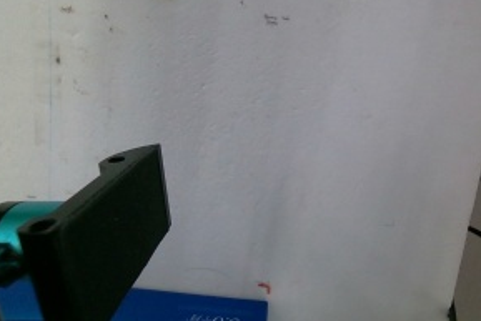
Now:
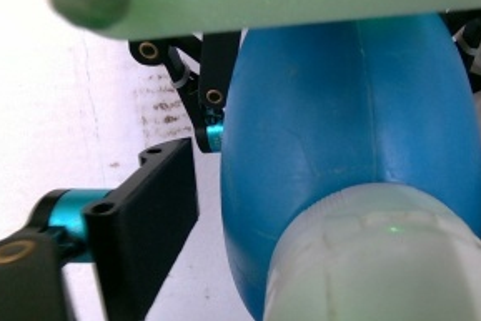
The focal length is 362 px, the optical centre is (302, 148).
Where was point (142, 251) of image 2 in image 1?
on the gripper
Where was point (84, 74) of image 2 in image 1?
out of view
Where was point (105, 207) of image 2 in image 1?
on the gripper
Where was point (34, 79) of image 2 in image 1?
out of view
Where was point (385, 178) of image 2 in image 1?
out of view
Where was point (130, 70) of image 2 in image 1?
out of view
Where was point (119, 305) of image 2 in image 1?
on the gripper
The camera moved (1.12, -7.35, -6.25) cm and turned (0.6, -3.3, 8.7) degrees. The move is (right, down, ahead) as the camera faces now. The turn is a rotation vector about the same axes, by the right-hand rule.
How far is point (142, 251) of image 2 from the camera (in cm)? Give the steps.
In image 1: it moves with the camera, so can't triangulate
Depth by eye ≈ 8.2 cm
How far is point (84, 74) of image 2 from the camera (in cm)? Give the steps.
In image 1: out of view, so can't triangulate
Depth by eye ≈ 28.2 cm
